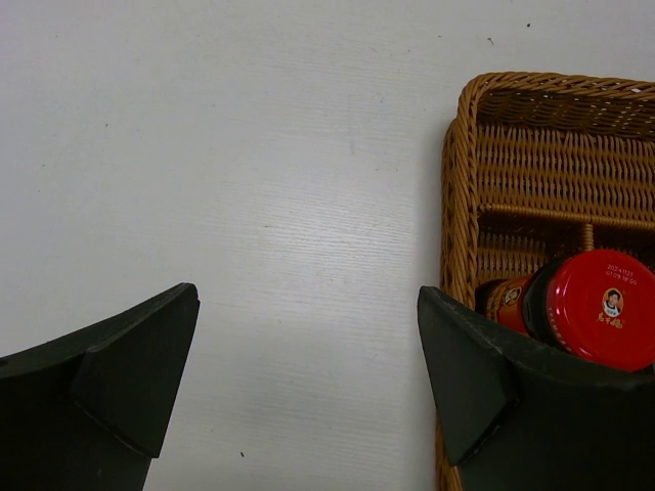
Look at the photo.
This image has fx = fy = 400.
Locate the tray with one point.
(x=459, y=174)
Need the farther of the spot at (x=605, y=300) and the spot at (x=326, y=157) from the camera.
The spot at (x=326, y=157)
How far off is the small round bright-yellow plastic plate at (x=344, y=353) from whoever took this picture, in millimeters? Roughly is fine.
Not found
